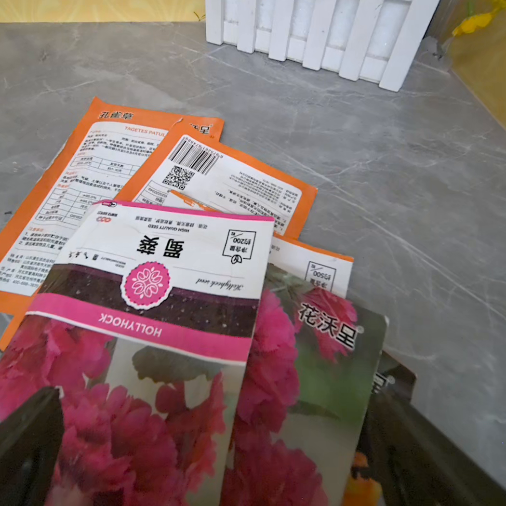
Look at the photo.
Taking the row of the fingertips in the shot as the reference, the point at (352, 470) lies below it.
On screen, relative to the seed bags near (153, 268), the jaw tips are lower.
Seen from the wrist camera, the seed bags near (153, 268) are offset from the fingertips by 29 mm left.
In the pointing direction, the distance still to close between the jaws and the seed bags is 75 mm.
